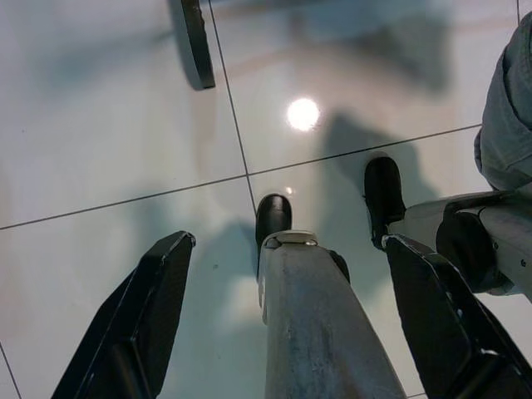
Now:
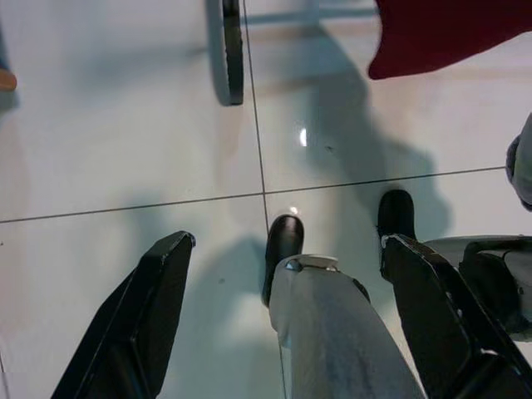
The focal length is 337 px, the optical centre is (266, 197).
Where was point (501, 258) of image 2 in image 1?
[477, 215]
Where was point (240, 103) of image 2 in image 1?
[213, 86]
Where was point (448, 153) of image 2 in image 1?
[428, 115]
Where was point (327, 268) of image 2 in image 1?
[307, 243]
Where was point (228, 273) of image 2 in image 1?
[220, 258]
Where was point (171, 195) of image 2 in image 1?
[154, 187]
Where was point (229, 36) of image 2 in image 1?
[190, 16]
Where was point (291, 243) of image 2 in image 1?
[279, 222]
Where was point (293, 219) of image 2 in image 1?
[278, 197]
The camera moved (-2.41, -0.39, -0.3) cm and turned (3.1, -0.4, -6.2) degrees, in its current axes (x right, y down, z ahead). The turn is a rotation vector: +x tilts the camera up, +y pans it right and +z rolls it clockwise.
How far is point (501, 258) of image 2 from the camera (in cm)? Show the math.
Same point in image 1: (477, 215)
Lens distortion: small
With the camera's turn undone = (477, 215) rotated by (-3.1, 0.4, 6.2) degrees = (477, 257)
Parallax in x = 477 − 501 = -24 px
Pixels from centre = 477 − 266 = 211 px
Depth = (focal length × move right − pixels from centre × move ahead) ÷ parallax = (337 × (-2.41) − 211 × (-0.3)) ÷ (-24) = (-812.17 − (-63.3)) ÷ (-24) = -748.87 ÷ (-24) = 31.2 cm
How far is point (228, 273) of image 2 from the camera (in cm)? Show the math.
Same point in image 1: (220, 258)
Lens distortion: small
With the camera's turn undone = (220, 258) rotated by (-3.1, 0.4, 6.2) degrees = (215, 272)
Parallax in x = 215 − 228 = -13 px
Pixels from centre = 215 − 266 = -51 px
Depth = (focal length × move right − pixels from centre × move ahead) ÷ parallax = (337 × (-2.41) − (-51) × (-0.3)) ÷ (-13) = (-812.17 − 15.3) ÷ (-13) = -827.47 ÷ (-13) = 63.7 cm
